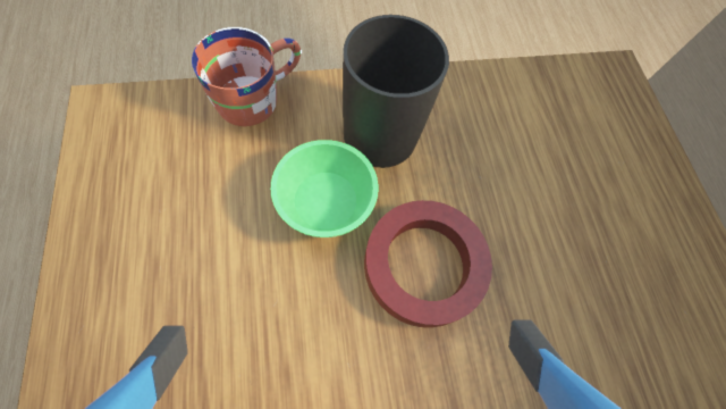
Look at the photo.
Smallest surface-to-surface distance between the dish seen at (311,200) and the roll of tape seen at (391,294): 1.2 cm
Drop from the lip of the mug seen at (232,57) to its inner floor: 6.4 cm
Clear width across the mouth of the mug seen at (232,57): 7.4 cm
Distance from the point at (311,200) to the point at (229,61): 17.9 cm
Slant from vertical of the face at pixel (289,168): 20 degrees
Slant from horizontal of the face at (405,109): 89 degrees
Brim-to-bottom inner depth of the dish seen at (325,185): 3.2 cm
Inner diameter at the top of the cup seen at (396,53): 8.1 cm
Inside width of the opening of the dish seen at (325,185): 8.9 cm
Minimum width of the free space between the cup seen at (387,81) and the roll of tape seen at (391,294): 5.1 cm
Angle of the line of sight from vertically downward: 23 degrees
